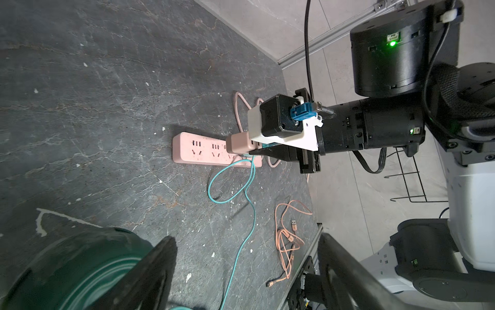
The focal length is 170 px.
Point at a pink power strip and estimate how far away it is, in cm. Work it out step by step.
Location: (195, 149)
Edges: (208, 164), (209, 137)
Size in the image = √((209 − 208)² + (164 − 137)²) = 27 px
Physical size ≈ 4.6 cm
Distance from the camera = focal length × physical size ÷ size in the image = 170 × 4.6 ÷ 27 = 29.0 cm
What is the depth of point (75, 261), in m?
0.103
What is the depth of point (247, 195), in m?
0.410
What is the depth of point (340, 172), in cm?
74.5
